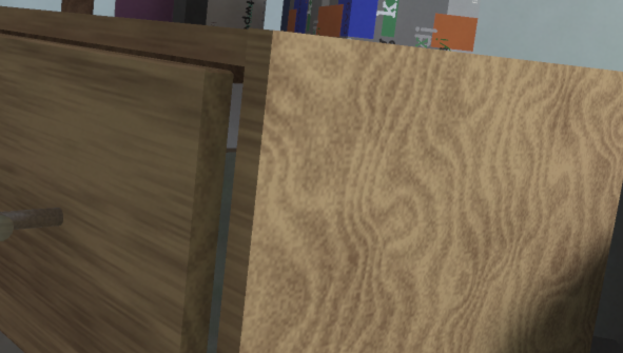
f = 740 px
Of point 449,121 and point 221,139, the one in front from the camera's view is point 221,139.
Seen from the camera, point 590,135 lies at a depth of 16 inches.
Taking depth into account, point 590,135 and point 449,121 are 5 inches apart.
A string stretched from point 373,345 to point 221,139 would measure 4 inches.
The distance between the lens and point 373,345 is 12 inches.
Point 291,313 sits 10 inches from the camera.
